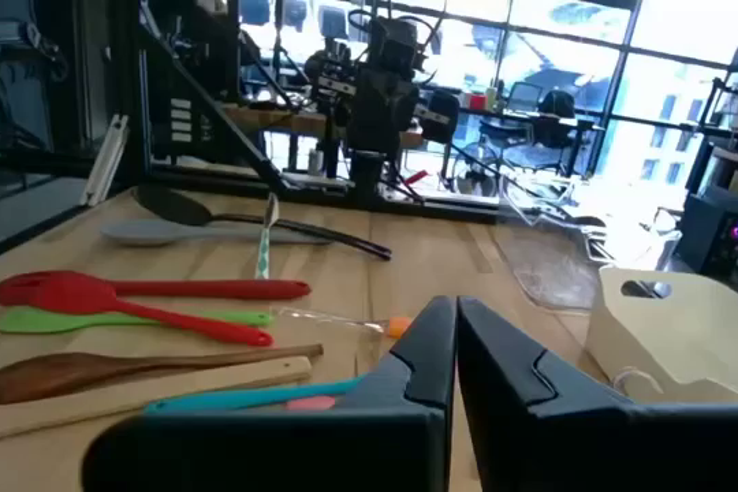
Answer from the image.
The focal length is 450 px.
Q1. If the wooden spoon at (x=53, y=375) were shoved to the right across the picture, would it head toward the edge or the middle?
A. the edge
B. the middle
A1. B. the middle

Q2. If you had to point to where the blue utensil at (x=238, y=398) is, would you point right or left of centre?
A. left
B. right
A2. A. left

Q3. Splitting the photo down the middle, which half would be wrong to throw away if the blue utensil at (x=238, y=398) is needed, left or right?
A. left
B. right
A3. A. left

